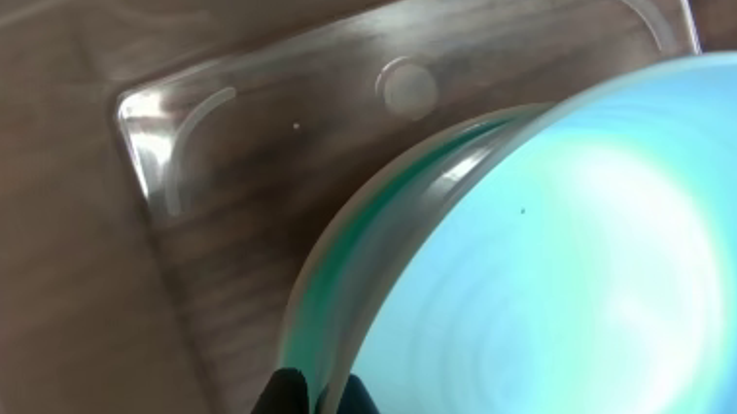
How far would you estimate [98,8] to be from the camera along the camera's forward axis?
16.3 centimetres

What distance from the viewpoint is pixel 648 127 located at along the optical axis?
0.410 ft

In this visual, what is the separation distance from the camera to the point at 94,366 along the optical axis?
0.590 ft

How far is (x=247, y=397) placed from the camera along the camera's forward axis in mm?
186

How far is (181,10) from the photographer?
0.165 meters

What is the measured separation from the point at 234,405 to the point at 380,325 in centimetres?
7.6

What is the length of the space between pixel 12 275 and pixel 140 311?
1.48 inches

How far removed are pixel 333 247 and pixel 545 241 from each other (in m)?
0.062

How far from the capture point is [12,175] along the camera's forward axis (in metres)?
0.168

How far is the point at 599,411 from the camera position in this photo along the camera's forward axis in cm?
14.2

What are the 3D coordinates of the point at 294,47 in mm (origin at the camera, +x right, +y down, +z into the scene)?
(-20, -44, 170)

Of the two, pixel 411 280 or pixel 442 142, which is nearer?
pixel 411 280

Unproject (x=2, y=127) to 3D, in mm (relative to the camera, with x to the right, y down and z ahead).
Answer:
(-101, -22, 165)

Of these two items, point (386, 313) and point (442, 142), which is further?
point (442, 142)

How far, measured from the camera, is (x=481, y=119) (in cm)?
17.4

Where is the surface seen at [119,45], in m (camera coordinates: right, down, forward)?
(-0.068, -0.044, 0.165)

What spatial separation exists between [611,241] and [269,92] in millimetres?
94

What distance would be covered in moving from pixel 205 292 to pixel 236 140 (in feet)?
0.146

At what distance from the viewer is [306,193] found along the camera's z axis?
0.582 ft

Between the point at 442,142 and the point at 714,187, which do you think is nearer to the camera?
the point at 714,187

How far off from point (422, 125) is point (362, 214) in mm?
31
